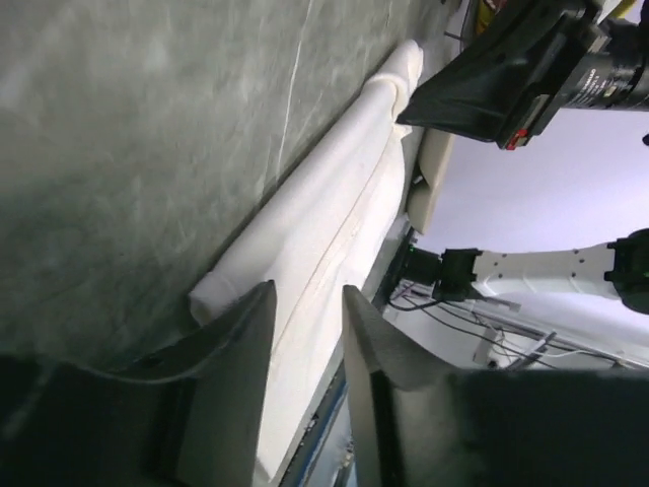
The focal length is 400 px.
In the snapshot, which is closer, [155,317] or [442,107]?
[155,317]

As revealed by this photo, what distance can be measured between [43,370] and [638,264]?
590 mm

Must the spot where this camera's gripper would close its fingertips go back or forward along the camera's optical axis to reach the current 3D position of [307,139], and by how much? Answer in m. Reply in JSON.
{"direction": "forward", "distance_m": 0.024}

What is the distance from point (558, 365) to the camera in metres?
0.897

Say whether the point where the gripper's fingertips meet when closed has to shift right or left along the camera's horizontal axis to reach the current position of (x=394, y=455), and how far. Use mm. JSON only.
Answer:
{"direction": "right", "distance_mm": 16}

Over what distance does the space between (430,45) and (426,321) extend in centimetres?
75.0

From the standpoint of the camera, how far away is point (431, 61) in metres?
0.435

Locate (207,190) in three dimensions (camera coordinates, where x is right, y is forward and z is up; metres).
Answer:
(-0.033, 0.114, 0.016)

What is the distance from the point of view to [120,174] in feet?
0.272

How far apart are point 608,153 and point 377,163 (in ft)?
2.411

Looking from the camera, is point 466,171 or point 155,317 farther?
point 466,171

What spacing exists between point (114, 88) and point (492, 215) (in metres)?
0.950

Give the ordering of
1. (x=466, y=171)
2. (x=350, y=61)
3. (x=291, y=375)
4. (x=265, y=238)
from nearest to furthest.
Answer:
(x=265, y=238) < (x=350, y=61) < (x=291, y=375) < (x=466, y=171)

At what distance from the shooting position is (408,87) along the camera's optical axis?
0.828 ft

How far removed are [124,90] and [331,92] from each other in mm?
120

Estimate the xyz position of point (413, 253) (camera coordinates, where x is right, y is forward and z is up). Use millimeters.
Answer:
(160, 704, -13)

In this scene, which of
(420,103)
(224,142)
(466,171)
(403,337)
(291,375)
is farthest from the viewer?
(466,171)

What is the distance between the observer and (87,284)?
0.084 m

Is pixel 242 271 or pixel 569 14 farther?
pixel 569 14

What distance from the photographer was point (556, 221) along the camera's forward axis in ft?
2.854

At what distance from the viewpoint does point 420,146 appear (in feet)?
1.806

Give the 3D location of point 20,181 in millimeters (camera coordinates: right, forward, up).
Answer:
(-50, 64, 11)

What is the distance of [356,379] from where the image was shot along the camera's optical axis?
0.289 feet

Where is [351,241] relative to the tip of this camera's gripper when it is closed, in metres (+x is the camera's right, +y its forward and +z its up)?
(0.024, 0.106, 0.020)

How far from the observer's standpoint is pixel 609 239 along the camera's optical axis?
2.770ft

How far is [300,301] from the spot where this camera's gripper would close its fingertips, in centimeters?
4.6

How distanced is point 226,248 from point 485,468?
116mm
